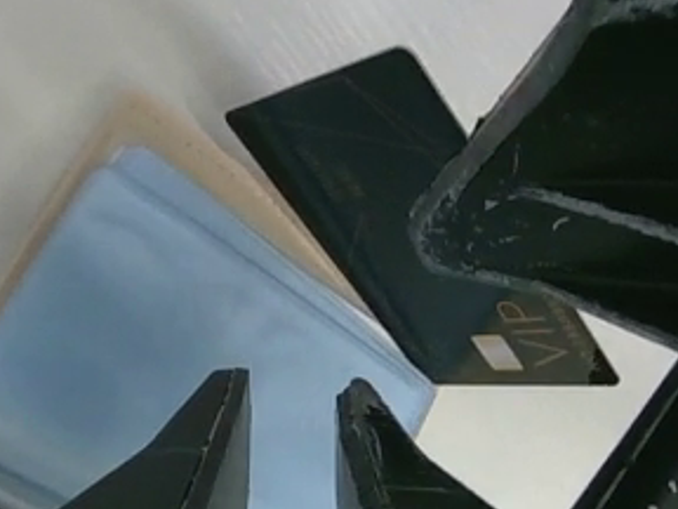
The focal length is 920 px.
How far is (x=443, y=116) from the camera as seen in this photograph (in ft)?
0.538

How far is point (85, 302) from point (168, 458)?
0.090 metres

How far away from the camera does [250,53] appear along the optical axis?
0.714 ft

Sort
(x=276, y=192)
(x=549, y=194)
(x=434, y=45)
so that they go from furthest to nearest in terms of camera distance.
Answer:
(x=434, y=45)
(x=276, y=192)
(x=549, y=194)

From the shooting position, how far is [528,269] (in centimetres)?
16.6

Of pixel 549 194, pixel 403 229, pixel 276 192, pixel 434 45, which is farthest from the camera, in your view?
pixel 434 45

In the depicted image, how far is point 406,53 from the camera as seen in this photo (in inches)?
6.23

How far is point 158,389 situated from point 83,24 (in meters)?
0.081

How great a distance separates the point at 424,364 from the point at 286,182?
0.056 m

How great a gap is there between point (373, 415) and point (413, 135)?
6.5 centimetres

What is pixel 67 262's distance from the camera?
0.187 meters

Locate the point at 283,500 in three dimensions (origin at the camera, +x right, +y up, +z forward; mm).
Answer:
(-13, -55, 202)

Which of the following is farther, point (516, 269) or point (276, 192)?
point (276, 192)

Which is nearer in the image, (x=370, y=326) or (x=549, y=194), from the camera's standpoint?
(x=549, y=194)

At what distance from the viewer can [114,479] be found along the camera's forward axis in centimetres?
9.7

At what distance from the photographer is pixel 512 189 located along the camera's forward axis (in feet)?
0.507

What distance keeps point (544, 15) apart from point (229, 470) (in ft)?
0.644

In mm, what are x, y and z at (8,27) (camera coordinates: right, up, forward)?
(-70, 48, 191)

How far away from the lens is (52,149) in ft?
0.632

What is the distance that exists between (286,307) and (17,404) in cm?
6.3

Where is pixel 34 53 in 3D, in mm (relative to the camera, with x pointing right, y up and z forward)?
(-65, 43, 193)

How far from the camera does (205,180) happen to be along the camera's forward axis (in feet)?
0.680

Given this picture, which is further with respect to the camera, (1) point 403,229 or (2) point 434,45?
(2) point 434,45
